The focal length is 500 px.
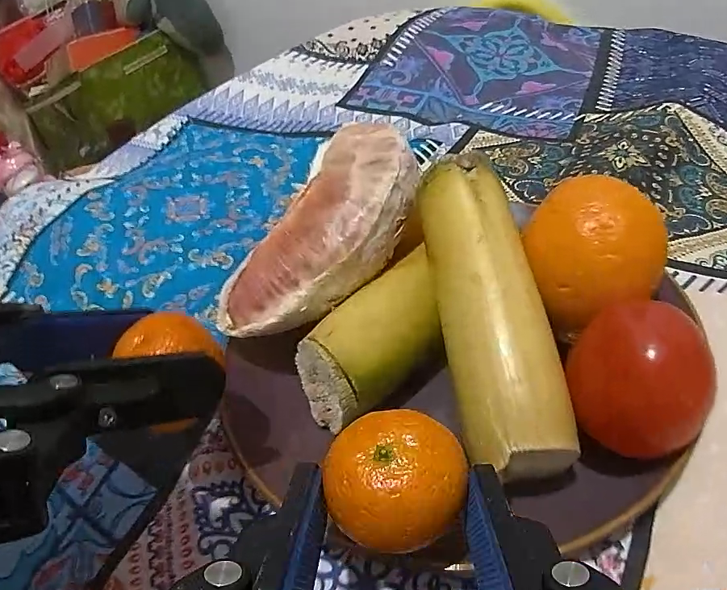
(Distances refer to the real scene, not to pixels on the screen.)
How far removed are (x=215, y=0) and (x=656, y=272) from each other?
160.1cm

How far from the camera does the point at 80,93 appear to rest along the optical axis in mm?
1170

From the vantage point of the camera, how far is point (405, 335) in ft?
0.57

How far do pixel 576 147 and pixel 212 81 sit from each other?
1518 millimetres

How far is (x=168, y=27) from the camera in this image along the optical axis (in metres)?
1.30

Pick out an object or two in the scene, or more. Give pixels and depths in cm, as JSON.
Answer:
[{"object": "tomato", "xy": [640, 379], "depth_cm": 12.1}, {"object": "peeled pomelo wedge", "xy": [325, 254], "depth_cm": 18.0}, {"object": "orange", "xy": [595, 250], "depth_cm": 15.1}, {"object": "brown plate", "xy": [616, 524], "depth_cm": 11.5}]

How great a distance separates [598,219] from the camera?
154 millimetres

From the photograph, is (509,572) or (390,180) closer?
(509,572)

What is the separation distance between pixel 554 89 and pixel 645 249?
0.31 m

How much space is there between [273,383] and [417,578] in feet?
0.32

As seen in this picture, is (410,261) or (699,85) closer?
(410,261)

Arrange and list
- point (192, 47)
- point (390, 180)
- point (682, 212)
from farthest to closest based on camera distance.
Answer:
point (192, 47) → point (682, 212) → point (390, 180)

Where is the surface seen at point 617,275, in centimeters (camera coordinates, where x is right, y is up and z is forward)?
(8.2, 0.8, 14.8)

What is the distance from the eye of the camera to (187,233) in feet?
1.00

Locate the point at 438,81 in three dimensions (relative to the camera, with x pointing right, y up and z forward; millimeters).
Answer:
(63, 191, 412)

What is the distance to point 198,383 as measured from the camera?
12.9 cm

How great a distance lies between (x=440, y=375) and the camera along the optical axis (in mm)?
189

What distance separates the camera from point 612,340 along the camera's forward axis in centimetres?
13.0
